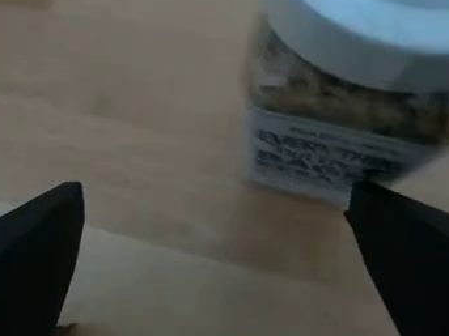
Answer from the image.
**Question:** What lateral and vertical jog brings the TCP onto the line toward the white-lidded jar @ (369,32)?
**Answer:** right 1.7 cm, up 4.7 cm

